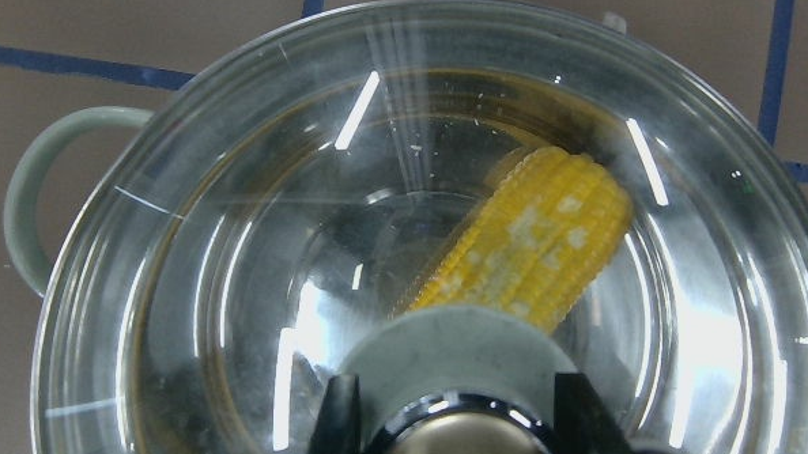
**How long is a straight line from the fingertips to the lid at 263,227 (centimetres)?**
Something like 12.8 cm.

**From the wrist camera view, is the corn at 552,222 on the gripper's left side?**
no

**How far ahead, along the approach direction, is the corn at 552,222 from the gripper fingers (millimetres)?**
Roughly 74 mm ahead of the tips.

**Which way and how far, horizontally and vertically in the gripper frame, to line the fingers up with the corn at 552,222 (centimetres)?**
Move the gripper 4.0 cm right and 3.5 cm up.

